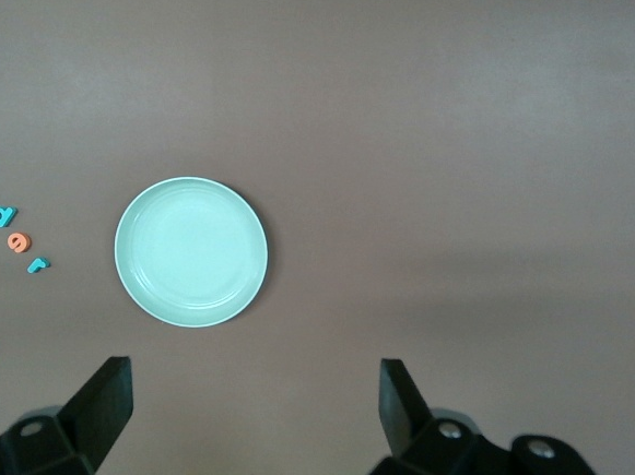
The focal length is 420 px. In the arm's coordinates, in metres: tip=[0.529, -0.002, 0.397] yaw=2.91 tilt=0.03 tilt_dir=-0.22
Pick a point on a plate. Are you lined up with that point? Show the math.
Plate: at (191, 250)
Going straight down, the gripper lands at: (285, 224)
Error right in the picture ≈ -0.126 m
Error up in the picture ≈ -0.034 m
Picture right, in the arm's axes = (cos(yaw), sin(yaw)) = (cos(2.91), sin(2.91)) = (-0.973, 0.230)
Picture up, in the arm's axes = (-sin(yaw), cos(yaw)) = (-0.230, -0.973)
Move = error right × picture right + error up × picture up = -0.126 × (-0.973, 0.230) + (-0.034) × (-0.230, -0.973) = (0.130, 0.004) m
Goal = tip + move = (0.529, -0.002) + (0.130, 0.004) = (0.659, 0.002) m
Length of the move = √(0.130² + 0.004²) = 0.130 m
Lined up (within 0.02 m)? 0.130 ≥ 0.02, so no
